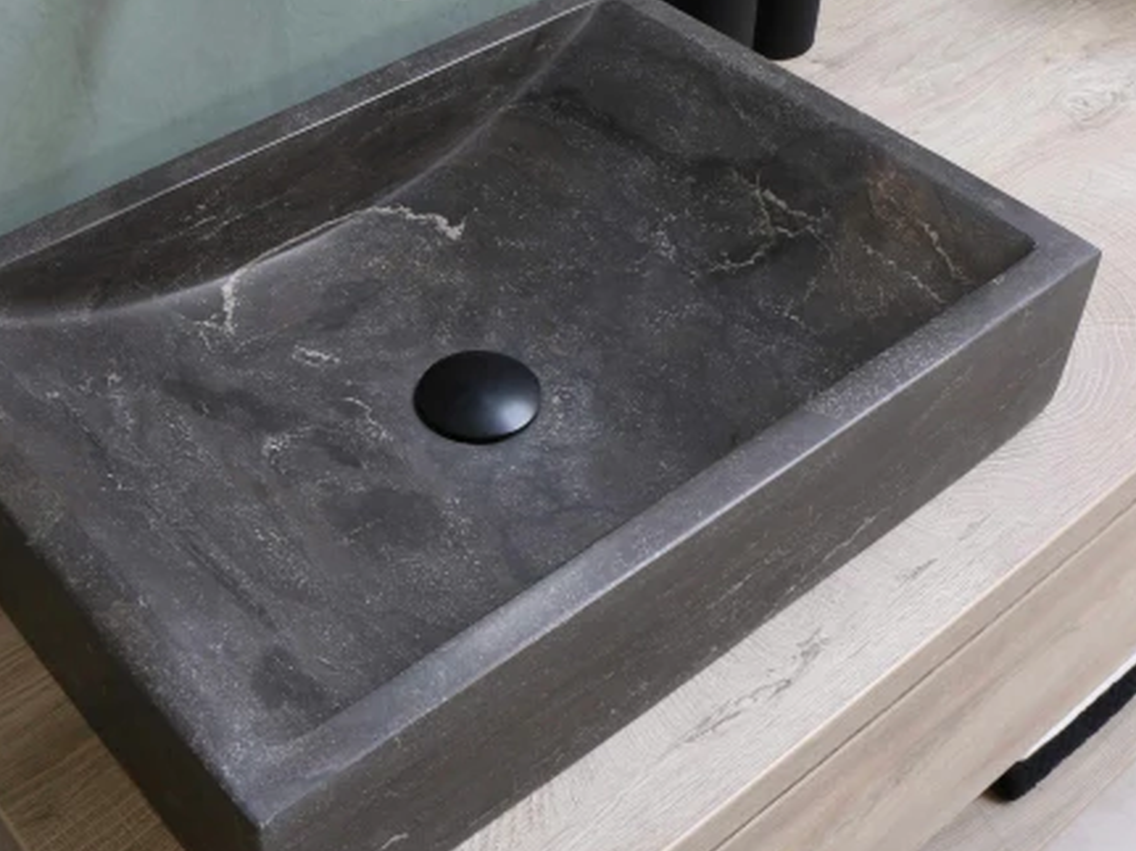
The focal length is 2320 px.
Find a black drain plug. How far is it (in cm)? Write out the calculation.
Location: (478, 396)
Edges: (417, 399), (541, 396)
Size in the image = sqrt((541 - 417)**2 + (399 - 396)**2) = 124 px
True size ~ 6.0 cm
Distance from the camera = focal length * true size / size in the image = 2320 * 6.0 / 124 = 112.3 cm
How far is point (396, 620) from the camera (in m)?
1.034
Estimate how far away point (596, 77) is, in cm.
125.1
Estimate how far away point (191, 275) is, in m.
1.173
